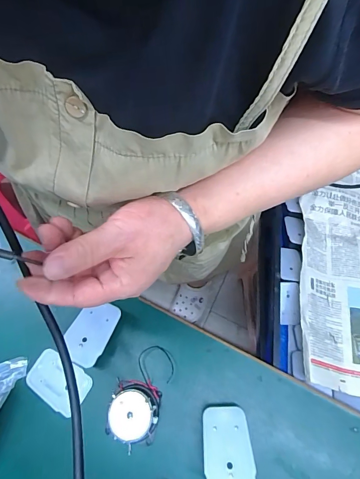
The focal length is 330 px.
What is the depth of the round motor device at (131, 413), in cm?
33.4
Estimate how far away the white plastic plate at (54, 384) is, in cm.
36.8
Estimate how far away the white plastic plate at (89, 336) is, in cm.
36.0
